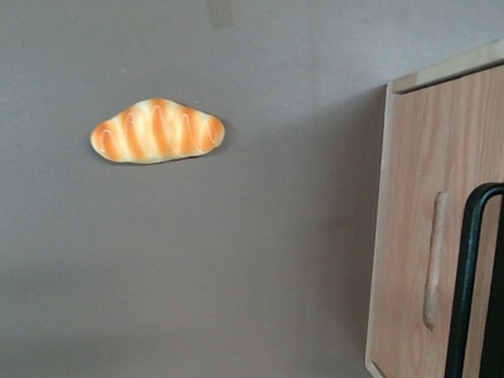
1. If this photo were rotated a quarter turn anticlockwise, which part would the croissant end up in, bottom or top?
bottom
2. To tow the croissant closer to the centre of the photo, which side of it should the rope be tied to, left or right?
right
